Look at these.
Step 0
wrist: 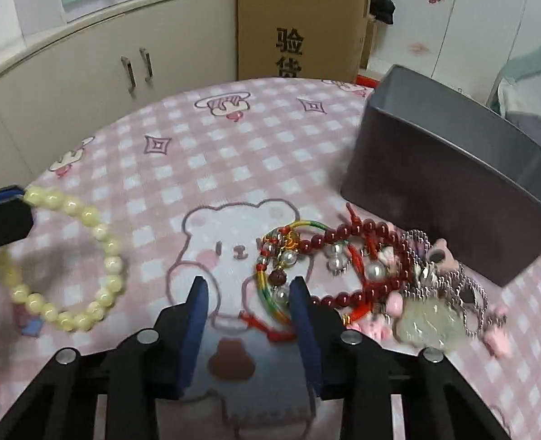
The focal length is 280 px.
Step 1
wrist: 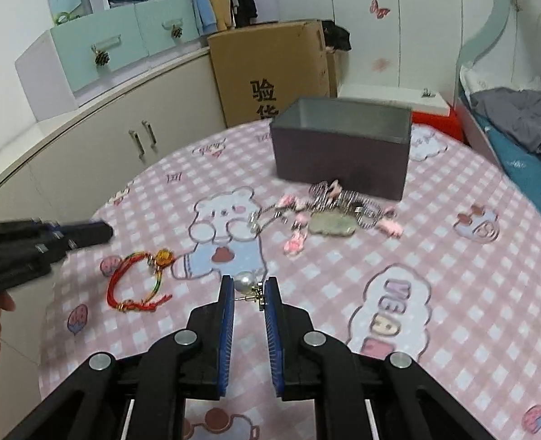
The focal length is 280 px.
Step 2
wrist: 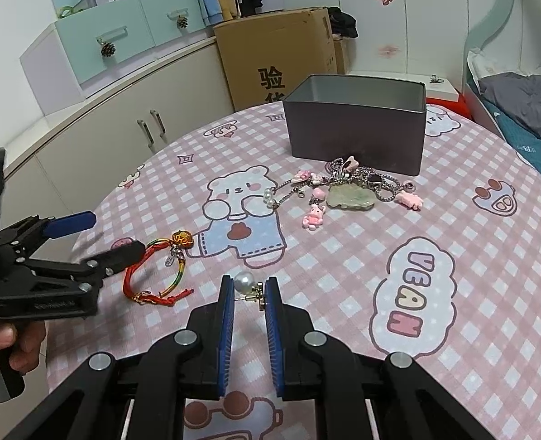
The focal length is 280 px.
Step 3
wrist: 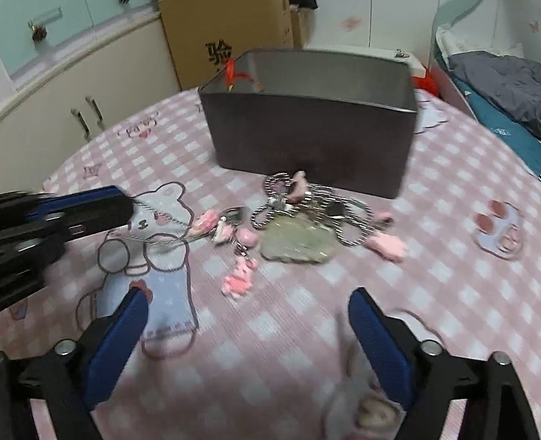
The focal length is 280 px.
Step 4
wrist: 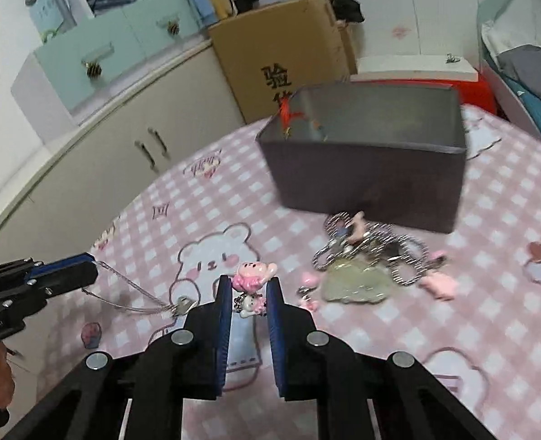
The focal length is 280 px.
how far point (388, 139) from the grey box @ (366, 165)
About 9.7 centimeters
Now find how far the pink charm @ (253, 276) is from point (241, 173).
About 17.9 centimeters
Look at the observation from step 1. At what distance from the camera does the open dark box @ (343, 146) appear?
About 25.2 centimeters
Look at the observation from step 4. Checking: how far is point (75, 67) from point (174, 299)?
About 81.9 centimeters
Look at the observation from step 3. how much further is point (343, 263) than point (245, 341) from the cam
About 2.4 centimeters
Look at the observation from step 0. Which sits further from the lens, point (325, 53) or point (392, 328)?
Point (325, 53)
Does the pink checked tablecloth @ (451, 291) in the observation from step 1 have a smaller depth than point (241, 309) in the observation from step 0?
No
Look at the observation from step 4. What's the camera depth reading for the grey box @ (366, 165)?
About 16.2 centimeters
